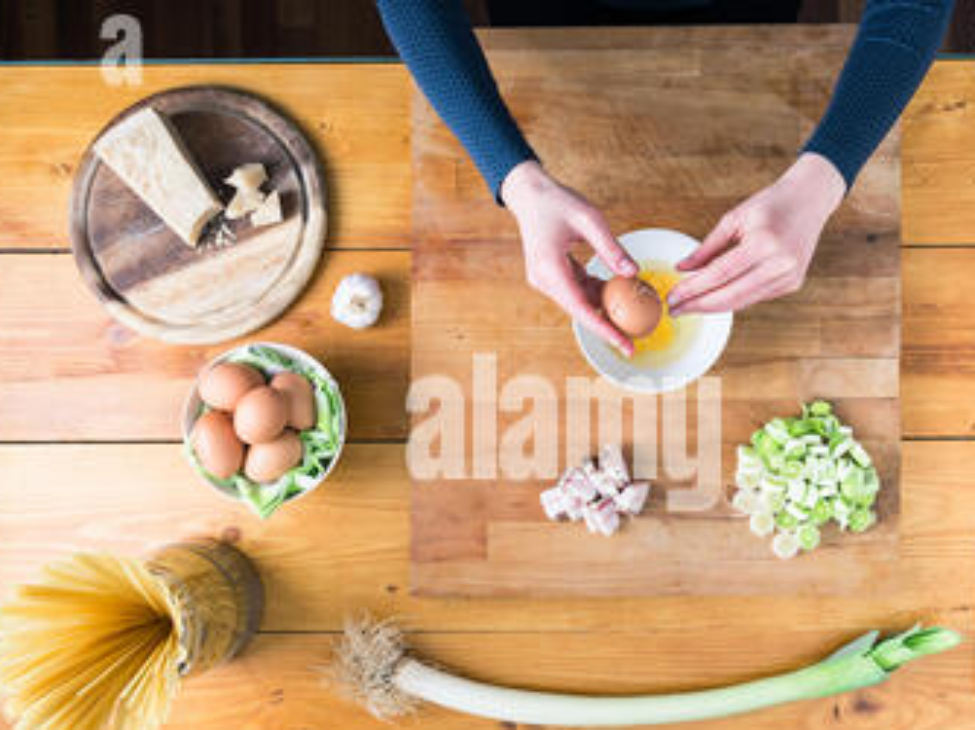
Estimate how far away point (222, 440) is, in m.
0.86
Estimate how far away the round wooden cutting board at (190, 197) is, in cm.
97.2
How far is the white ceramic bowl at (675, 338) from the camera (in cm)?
92.9
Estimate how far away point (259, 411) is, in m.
0.86
